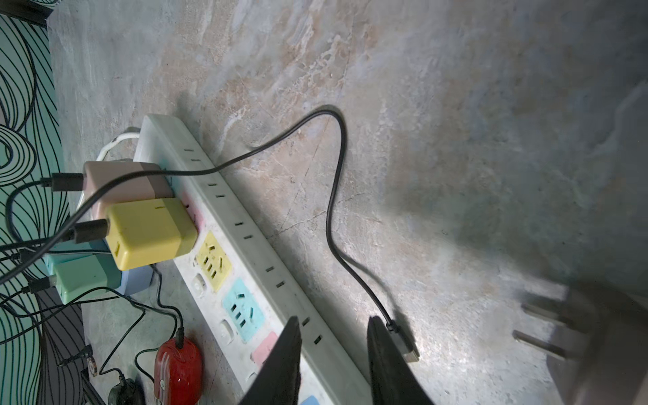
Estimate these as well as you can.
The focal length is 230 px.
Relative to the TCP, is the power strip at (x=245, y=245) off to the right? No
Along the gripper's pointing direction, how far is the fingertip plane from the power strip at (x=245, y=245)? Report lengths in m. About 0.07 m
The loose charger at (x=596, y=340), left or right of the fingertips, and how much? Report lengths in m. Right: 0.09 m
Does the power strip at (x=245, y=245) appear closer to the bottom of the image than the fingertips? No
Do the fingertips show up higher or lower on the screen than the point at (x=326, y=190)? Lower
